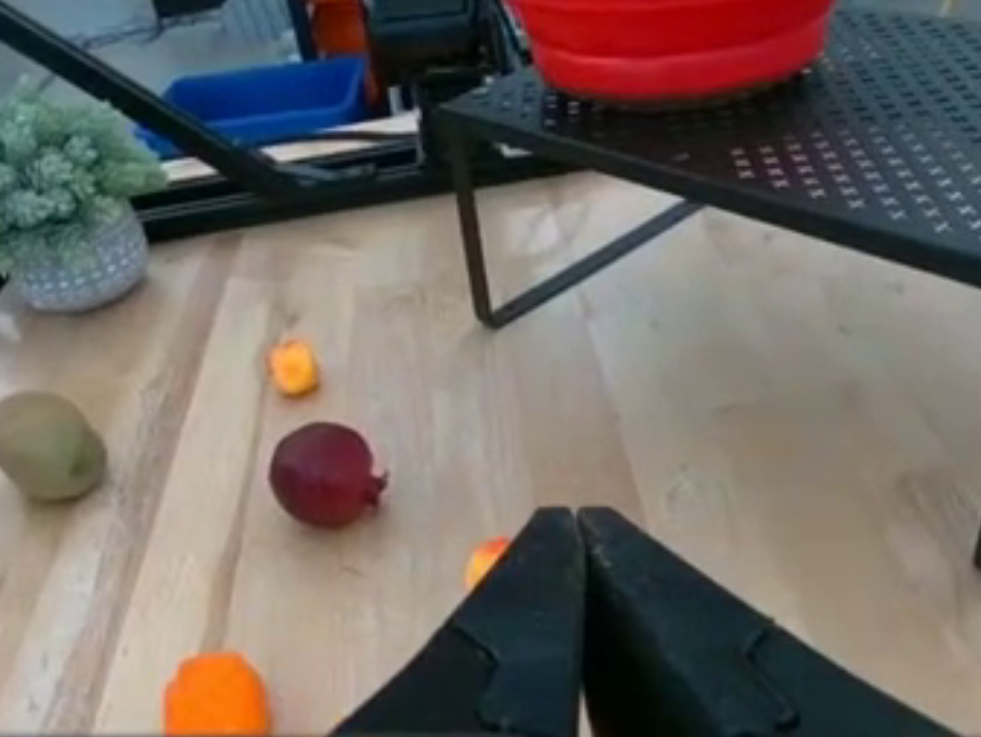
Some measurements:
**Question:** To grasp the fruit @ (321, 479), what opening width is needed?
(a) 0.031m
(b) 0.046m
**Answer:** b

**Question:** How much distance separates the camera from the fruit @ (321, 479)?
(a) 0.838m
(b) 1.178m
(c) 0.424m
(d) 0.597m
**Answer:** c

